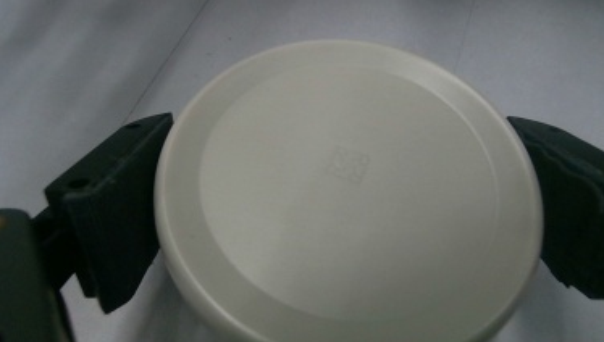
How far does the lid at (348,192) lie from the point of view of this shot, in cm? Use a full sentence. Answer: The lid at (348,192) appears at a camera distance of 7.3cm.
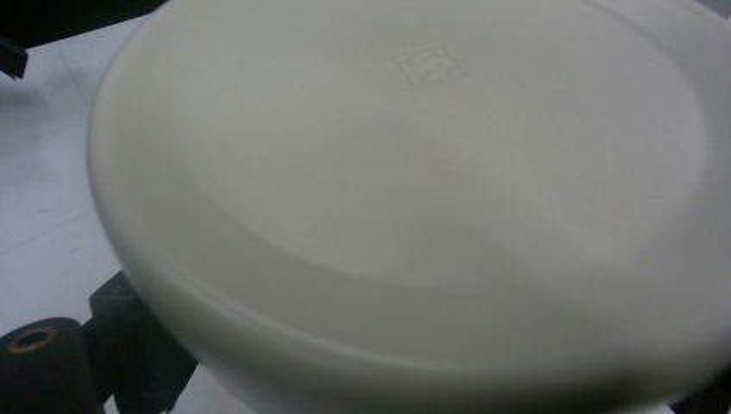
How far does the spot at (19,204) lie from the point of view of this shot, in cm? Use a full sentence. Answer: The spot at (19,204) appears at a camera distance of 24.0cm.
